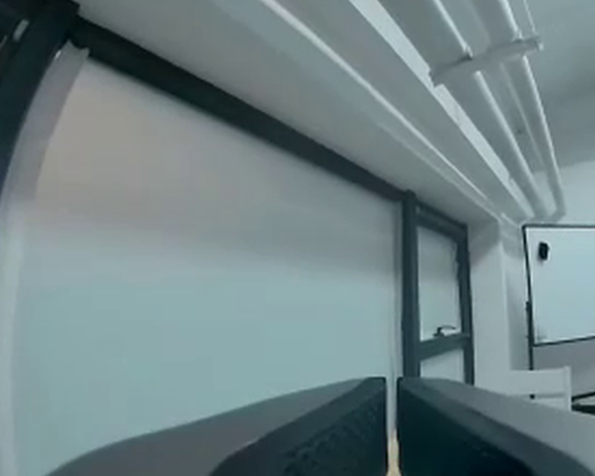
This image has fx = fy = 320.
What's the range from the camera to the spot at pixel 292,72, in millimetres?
about 865 mm
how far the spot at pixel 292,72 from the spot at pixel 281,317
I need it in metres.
about 0.78 m
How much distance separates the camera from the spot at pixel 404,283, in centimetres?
about 159 cm
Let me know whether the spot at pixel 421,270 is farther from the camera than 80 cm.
yep
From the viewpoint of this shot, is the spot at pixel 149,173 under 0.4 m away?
nope
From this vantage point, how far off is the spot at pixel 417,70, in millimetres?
about 1064 mm
